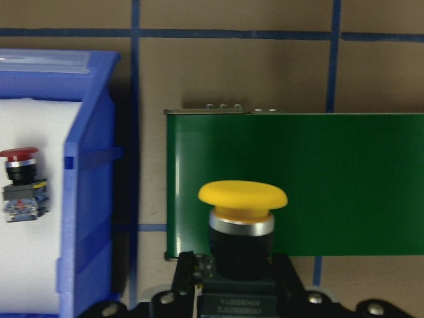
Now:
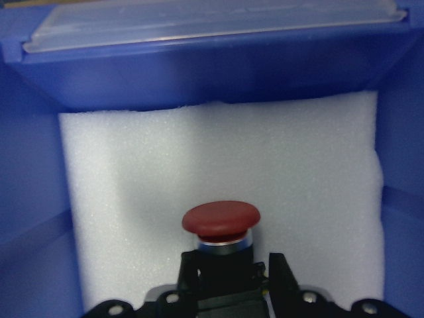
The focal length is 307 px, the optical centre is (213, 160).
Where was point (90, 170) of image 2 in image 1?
out of view
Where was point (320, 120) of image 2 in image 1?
[76, 112]
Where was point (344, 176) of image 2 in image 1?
hidden
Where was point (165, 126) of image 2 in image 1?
[3, 107]
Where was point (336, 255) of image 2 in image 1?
hidden
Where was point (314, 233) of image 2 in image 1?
hidden
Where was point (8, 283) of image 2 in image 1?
out of view
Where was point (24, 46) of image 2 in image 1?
out of view
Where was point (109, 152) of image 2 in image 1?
out of view
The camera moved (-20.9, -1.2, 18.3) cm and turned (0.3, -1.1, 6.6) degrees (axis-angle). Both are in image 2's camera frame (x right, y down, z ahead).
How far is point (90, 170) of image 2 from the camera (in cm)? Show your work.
Match in image 1: out of view, so can't triangulate
Estimated depth ≈ 16.7 cm
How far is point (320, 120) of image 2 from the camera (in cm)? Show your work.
Match in image 1: (76, 112)
Lens distortion: small
Corrected for the turn = (76, 112) rotated by (-0.3, 1.1, -6.6) degrees = (79, 130)
Disparity in x = 79 − 320 = -241 px
Pixels from centre = 79 − 213 = -134 px
Depth = (focal length × move right − pixels from centre × move ahead) ÷ disparity = (307 × (-20.9) − (-134) × 18.3) ÷ (-241) = (-6416.3 − (-2452.2)) ÷ (-241) = -3964.1 ÷ (-241) = 16.4 cm
